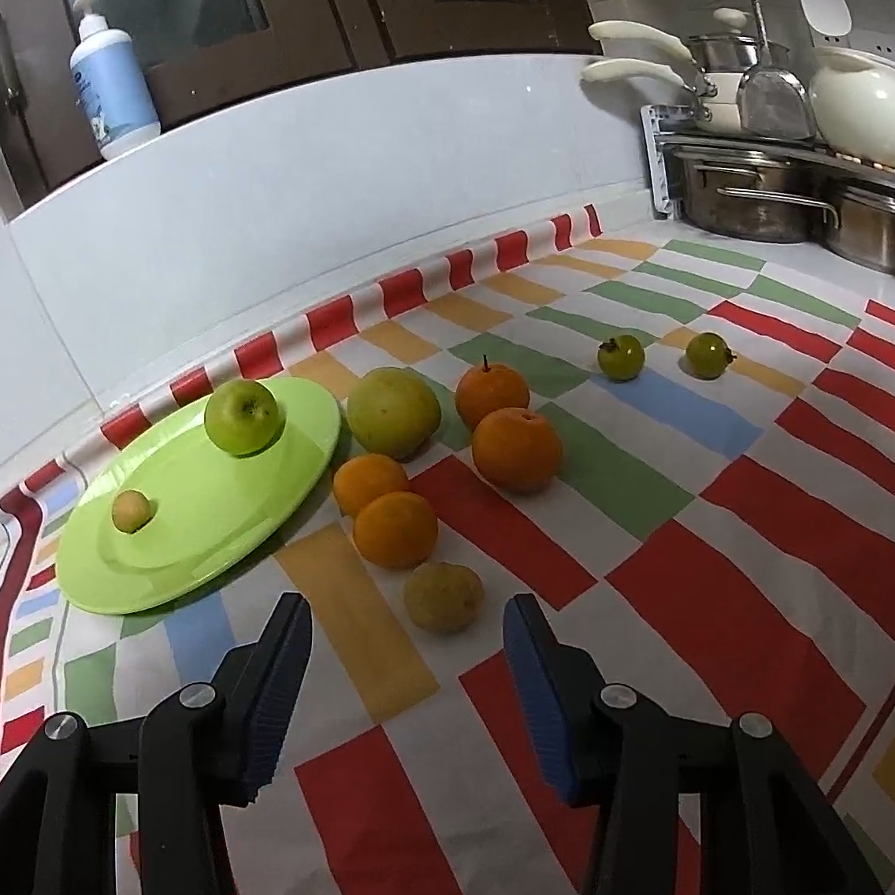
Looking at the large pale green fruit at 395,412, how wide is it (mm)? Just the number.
49
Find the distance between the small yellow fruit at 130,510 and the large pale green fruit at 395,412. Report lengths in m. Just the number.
0.183
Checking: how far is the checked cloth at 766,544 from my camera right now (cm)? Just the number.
15.7
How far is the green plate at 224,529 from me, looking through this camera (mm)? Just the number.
258
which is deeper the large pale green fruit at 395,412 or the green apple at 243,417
green apple
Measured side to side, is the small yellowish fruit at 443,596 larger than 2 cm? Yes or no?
yes
